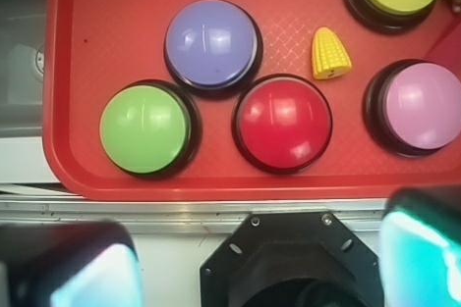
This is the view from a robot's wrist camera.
Estimate how far the red button at (281,121) lies from the red tray at (215,163) in the physical scene. Measure in cm. Reply in plain English.
The distance from the red tray to the red button at (281,121) is 7.6cm.
Edge to edge, how wide is the red button at (281,121) (cm)? Reply in plain English.
The red button at (281,121) measures 7.9cm across.
Width across the green button at (144,128), please. Measure in cm. Reply in plain English.
The true width of the green button at (144,128) is 7.3cm.
How far does the corn at (330,54) sit from the blue button at (211,44) (cm)? Reply in plain English.
The distance from the blue button at (211,44) to the corn is 9.6cm.
i need the depth for the red button at (281,121)
Measure in cm. Reply in plain English.
Measured from the camera, the red button at (281,121) is 25.8cm away.
